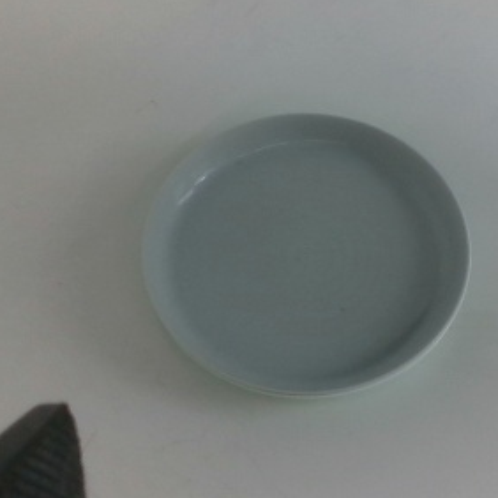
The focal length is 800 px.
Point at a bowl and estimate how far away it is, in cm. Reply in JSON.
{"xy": [308, 255], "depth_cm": 48.6}
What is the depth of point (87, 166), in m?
0.535
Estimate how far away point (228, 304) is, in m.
0.466
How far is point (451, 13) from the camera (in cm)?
61.2
